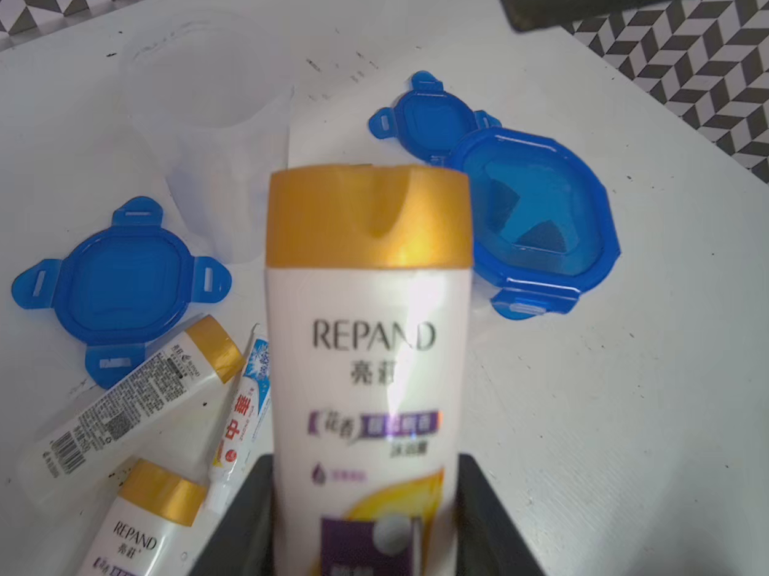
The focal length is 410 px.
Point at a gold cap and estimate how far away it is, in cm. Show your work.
Location: (156, 490)
Endpoints: (128, 477), (198, 509)
Span in pixels = sqrt((198 - 128)^2 + (509 - 477)^2) = 77 px
Actual span ≈ 4.1 cm
Depth = focal length * actual span / span in pixels = 410 * 4.1 / 77 = 21.8 cm
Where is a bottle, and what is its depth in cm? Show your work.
Location: (373, 485)
Endpoints: (273, 370), (463, 370)
Span in pixels = 463 - 273 = 190 px
Actual span ≈ 3.9 cm
Depth = focal length * actual span / span in pixels = 410 * 3.9 / 190 = 8.4 cm
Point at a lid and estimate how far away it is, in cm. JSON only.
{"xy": [430, 119], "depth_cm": 39.9}
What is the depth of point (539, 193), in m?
0.200
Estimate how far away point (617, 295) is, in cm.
34.8
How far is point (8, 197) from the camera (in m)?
0.303
